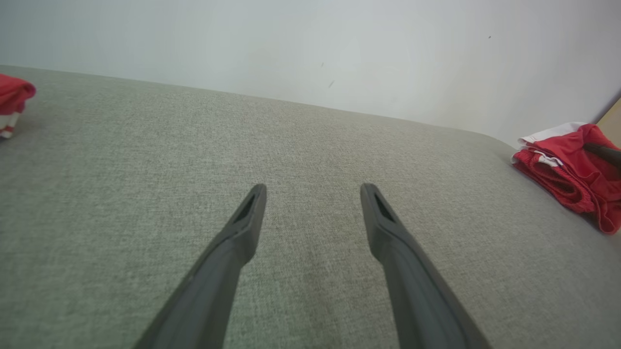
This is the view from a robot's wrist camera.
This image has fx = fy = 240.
How much deeper does pixel (571, 206) sit in the image than pixel (102, 155)? Reply in plain English.
Answer:
Depth-wise, pixel (571, 206) exceeds pixel (102, 155) by 0.14 metres.
how far away is pixel (430, 155) from the camera in this shot
Reply in plain English.
Answer:
Seen from the camera, pixel (430, 155) lies at a depth of 0.29 metres.
i need the depth for pixel (290, 164)
Reply in plain English.
Answer:
The depth of pixel (290, 164) is 0.19 metres.
Measure pixel (430, 155) to pixel (102, 146), straight line. Reply in plain English.
Answer:
Pixel (102, 146) lies at a distance from pixel (430, 155) of about 0.32 metres.
Under 0.083 metres from the camera, pixel (102, 146)? True or false?
Answer:
False.
